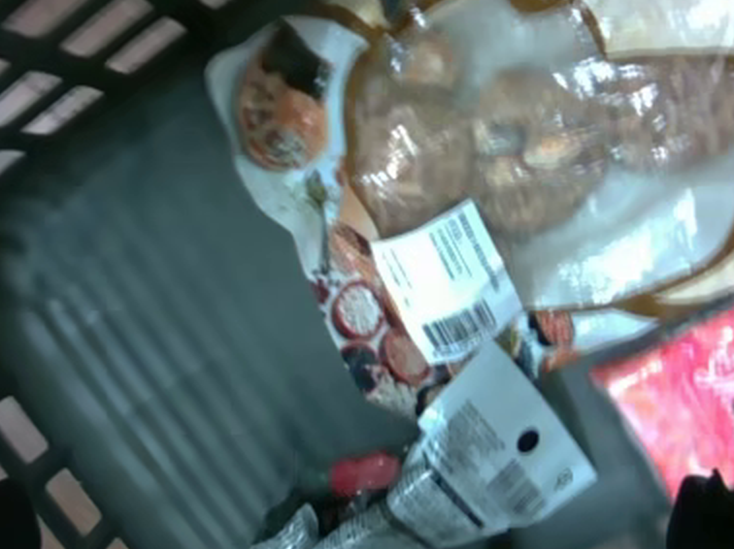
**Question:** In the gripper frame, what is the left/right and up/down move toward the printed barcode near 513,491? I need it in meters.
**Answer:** It's 0.059m right and 0.098m down in the gripper's frame.

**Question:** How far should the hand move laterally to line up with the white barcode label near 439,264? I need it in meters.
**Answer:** Roughly 0.028m right.

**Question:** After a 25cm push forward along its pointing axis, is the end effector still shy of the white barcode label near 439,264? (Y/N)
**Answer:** N

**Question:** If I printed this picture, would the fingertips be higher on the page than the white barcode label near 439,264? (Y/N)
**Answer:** N.

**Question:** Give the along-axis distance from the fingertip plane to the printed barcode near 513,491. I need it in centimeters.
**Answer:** 10.5cm along the approach axis.

